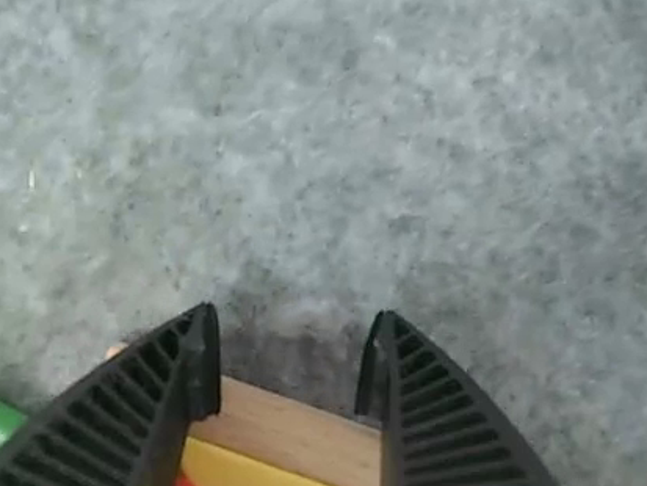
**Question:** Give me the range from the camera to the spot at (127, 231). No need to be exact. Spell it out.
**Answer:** Thirteen centimetres.

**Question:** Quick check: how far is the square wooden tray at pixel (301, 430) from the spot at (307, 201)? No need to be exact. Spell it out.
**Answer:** Four centimetres.

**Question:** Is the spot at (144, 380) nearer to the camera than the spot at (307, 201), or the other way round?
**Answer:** The spot at (144, 380).

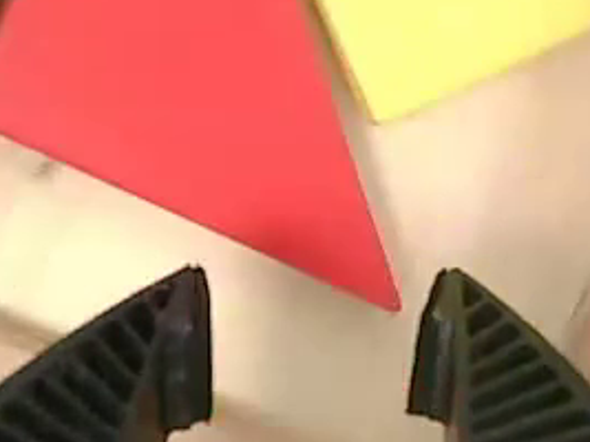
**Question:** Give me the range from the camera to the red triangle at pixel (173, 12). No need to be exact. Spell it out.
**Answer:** Fourteen centimetres.

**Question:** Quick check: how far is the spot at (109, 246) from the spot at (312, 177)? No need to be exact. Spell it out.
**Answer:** Three centimetres.

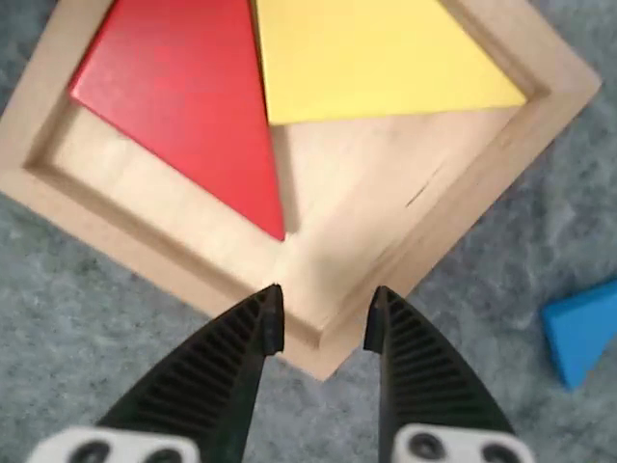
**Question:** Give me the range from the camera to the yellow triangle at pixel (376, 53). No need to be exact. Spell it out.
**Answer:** Twelve centimetres.

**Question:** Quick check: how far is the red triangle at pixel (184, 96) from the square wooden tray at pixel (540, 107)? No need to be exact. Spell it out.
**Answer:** Ten centimetres.

